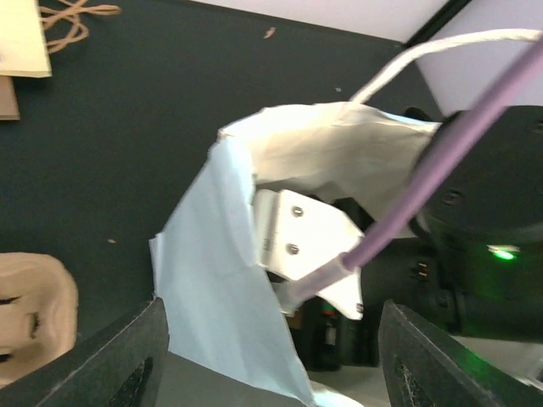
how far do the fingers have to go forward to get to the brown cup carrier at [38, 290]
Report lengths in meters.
The brown cup carrier at [38, 290]: 0.152 m.
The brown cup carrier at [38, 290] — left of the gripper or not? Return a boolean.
True
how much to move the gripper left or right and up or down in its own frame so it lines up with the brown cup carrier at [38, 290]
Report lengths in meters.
Move 0.207 m to the left and 0.119 m down.
